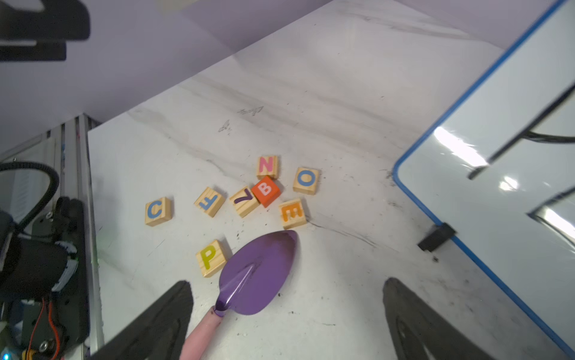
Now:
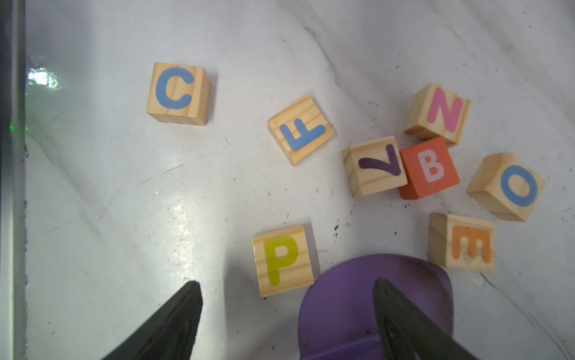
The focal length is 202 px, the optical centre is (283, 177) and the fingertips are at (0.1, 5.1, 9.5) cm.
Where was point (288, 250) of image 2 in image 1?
[211, 251]
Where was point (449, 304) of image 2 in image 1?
[294, 243]
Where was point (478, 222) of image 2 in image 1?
[292, 201]
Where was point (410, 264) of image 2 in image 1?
[273, 234]
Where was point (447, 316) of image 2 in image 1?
[290, 247]
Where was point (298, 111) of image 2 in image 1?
[204, 194]
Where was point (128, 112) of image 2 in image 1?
[138, 228]
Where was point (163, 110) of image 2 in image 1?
[151, 219]
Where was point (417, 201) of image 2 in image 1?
[272, 206]
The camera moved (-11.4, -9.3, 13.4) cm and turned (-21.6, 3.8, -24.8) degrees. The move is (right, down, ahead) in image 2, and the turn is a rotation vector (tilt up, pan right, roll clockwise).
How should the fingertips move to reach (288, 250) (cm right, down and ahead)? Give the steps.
Same point in image 1: (211, 251)
Lens distortion: small
With the camera's turn undone = (211, 251) rotated by (21.6, -3.8, 24.8) degrees = (190, 136)
Disparity in y = 136 - 250 = -114 px
Pixels from centre = 136 - 177 = -41 px
Depth = (focal length * move down - pixels from centre * move ahead) / disparity = (202 * (-9.3) - (-41) * 13.4) / (-114) = (-1878.6 - (-549.4)) / (-114) = -1329.2 / (-114) = 11.7 cm
Right of the camera: about 0.3 cm
Down from the camera: about 3.9 cm
From the fingertips = (right, down, depth) - fingertips = (0.3, 3.9, 11.7) - (0.1, 5.1, 9.5) = (0.2, -1.2, 2.2) cm
Would closing now pinch that exact spot? no
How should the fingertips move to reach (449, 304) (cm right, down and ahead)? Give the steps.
Same point in image 1: (294, 243)
Lens distortion: small
With the camera's turn undone = (294, 243) rotated by (21.6, -3.8, 24.8) degrees = (269, 163)
Disparity in x = 269 - 449 = -180 px
Pixels from centre = 269 - 283 = -14 px
Depth = (focal length * move right - pixels from centre * move ahead) / disparity = (202 * (-11.4) - (-14) * 13.4) / (-180) = (-2302.8 - (-187.6)) / (-180) = -2115.2 / (-180) = 11.8 cm
Right of the camera: about 9.8 cm
Down from the camera: about 7.0 cm
From the fingertips = (right, down, depth) - fingertips = (9.8, 7.0, 11.8) - (0.1, 5.1, 9.5) = (9.7, 1.9, 2.3) cm
Would closing now pinch that exact spot? no
